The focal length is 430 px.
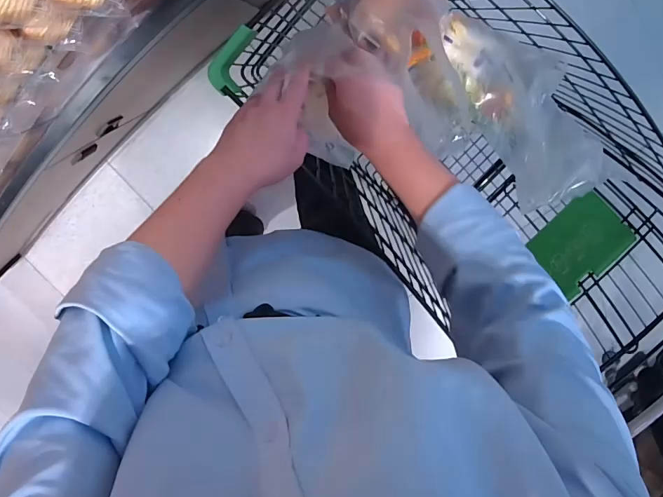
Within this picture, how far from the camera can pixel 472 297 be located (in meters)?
0.39

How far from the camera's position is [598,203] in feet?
2.36

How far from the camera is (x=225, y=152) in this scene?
1.322 ft

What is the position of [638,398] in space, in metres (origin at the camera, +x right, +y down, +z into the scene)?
(1.628, 0.686, 1.716)

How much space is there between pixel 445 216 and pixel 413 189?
4.9 centimetres

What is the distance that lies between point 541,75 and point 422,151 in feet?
1.10

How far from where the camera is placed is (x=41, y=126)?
20.90 inches

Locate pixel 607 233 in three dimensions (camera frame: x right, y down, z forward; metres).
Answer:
(0.517, -0.043, 0.687)

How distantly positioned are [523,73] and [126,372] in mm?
693

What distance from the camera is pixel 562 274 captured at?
2.392 feet

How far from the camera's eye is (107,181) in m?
1.32

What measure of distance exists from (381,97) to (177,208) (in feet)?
0.87

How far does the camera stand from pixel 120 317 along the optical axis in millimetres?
263

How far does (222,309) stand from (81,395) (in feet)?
0.56

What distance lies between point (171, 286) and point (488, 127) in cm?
58.2

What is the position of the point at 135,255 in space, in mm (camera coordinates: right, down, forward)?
(-146, 3, 302)

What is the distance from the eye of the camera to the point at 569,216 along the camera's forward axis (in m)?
0.76

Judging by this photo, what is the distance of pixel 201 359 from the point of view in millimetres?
304
